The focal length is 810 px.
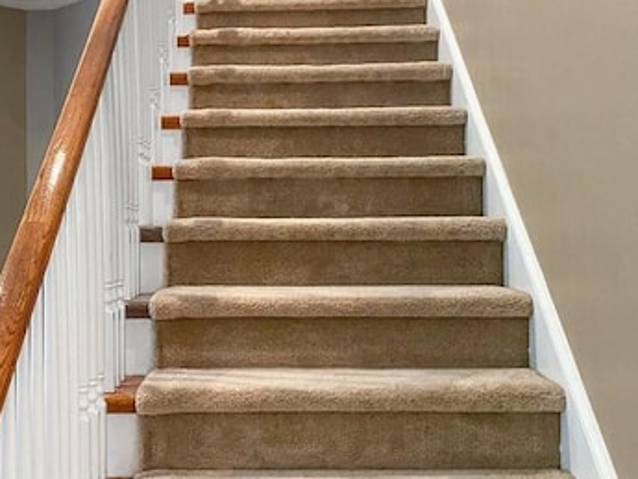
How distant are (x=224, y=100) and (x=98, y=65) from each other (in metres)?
1.25

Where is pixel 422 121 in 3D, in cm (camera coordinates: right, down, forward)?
(32, -37, 256)

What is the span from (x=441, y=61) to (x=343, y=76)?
0.38m

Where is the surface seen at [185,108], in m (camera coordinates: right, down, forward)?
(-0.46, -0.46, 2.78)

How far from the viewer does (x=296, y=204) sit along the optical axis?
7.75 feet

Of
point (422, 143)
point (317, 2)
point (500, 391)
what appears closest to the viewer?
point (500, 391)

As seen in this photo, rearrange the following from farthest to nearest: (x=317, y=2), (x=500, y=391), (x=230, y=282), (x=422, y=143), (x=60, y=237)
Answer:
(x=317, y=2) > (x=422, y=143) > (x=230, y=282) > (x=500, y=391) > (x=60, y=237)

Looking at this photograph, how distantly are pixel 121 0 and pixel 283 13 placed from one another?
5.13 feet

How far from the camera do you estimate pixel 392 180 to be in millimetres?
2376

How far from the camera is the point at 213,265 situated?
2.17 m

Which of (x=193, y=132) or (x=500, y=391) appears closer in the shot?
(x=500, y=391)

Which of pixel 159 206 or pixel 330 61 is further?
pixel 330 61

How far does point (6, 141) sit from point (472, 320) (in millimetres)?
3102

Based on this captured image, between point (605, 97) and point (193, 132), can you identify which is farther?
point (193, 132)

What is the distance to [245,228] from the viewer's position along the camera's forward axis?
2.14 meters

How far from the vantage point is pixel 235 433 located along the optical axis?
1763 mm

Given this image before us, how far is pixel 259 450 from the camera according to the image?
1.77 metres

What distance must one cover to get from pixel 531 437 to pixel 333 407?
0.43 meters

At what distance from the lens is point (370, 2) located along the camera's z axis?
10.5 ft

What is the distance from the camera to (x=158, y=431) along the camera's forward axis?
1.75 meters

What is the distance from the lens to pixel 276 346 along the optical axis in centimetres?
196

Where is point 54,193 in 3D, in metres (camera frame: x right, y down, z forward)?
(-0.43, -0.07, 1.29)

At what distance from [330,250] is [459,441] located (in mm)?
619
